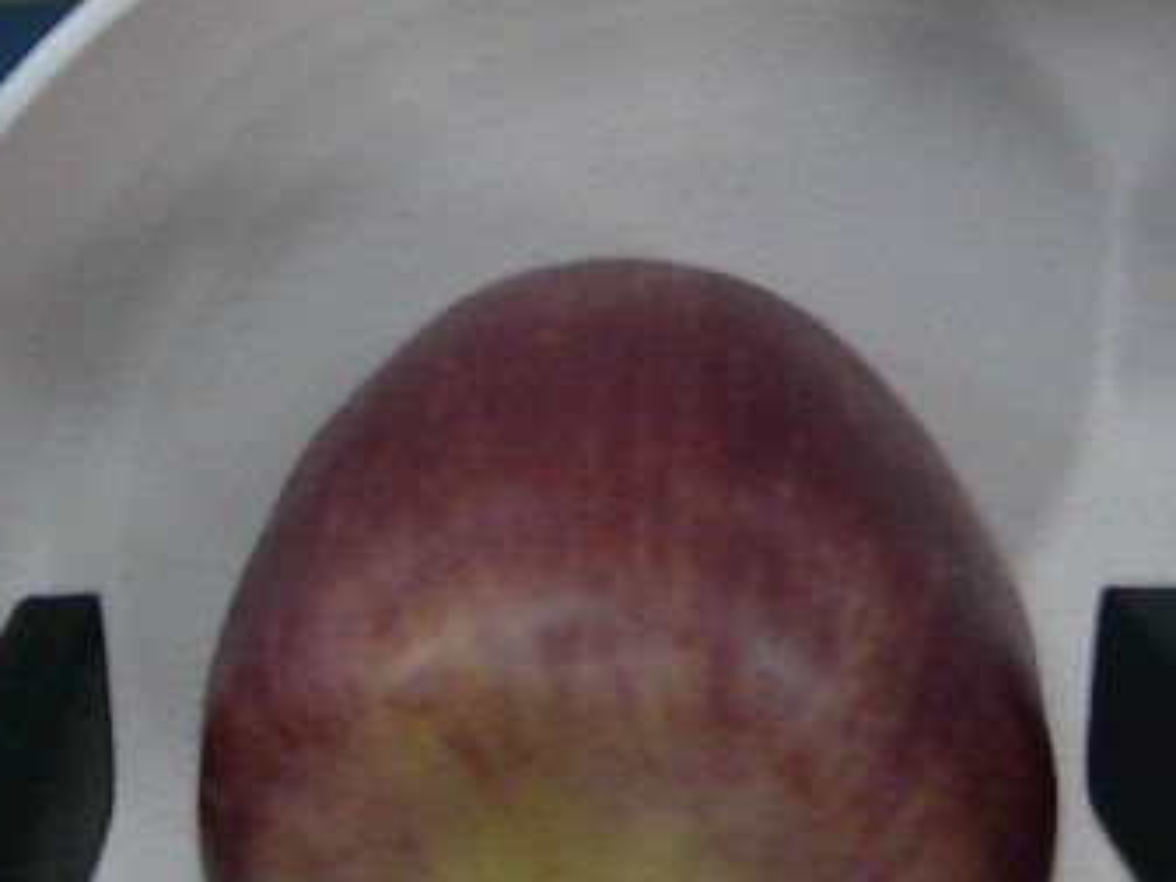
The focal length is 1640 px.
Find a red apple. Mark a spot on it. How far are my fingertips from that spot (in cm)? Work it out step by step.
Where the fingertips would meet: pixel (594, 635), depth ≈ 15.9 cm
Red apple: pixel (631, 761), depth ≈ 12.0 cm
Ahead = object depth − fingertip depth = 12.0 − 15.9 = -3.9 cm
Right of the fingertips ≈ 0.0 cm
Down from the fingertips ≈ 0.0 cm
Total distance = √(ahead² + right² + down²) = √((-3.9)² + 0.0² + 0.0²) = 3.9 cm
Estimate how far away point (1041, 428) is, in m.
0.18
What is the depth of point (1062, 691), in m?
0.19
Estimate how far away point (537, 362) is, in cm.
14.2
